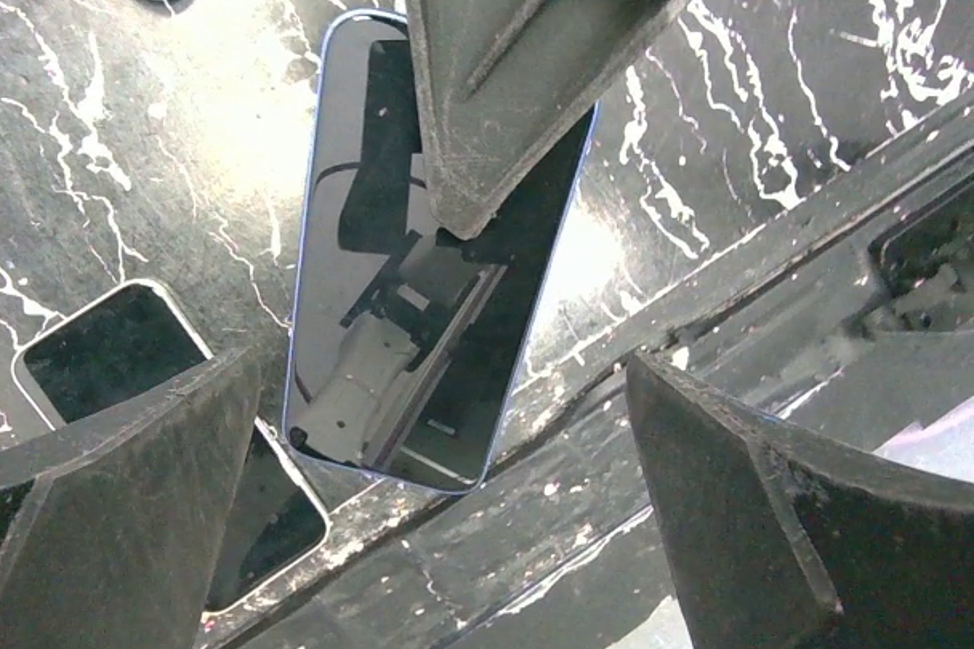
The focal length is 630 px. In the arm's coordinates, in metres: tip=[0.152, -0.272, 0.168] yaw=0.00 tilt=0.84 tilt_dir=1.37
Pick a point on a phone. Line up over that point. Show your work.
Phone: at (132, 338)
Where the gripper would land: (374, 314)
Offset right in the image: about -0.104 m
Offset up in the image: about -0.009 m
Image right, in the arm's axes = (cos(yaw), sin(yaw)) = (cos(0.00), sin(0.00)) = (1.000, 0.000)
Image up, in the arm's axes = (-sin(yaw), cos(yaw)) = (0.000, 1.000)
Move = offset right * image right + offset up * image up = -0.104 * (1.000, 0.000) + (-0.009) * (0.000, 1.000) = (-0.104, -0.009) m
Target = tip + move = (0.152, -0.272) + (-0.104, -0.009) = (0.048, -0.281) m
Distance to move = sqrt((-0.104)^2 + (-0.009)^2) = 0.104 m
Lined up already (within 0.02 m)? 0.104 >= 0.02, so no
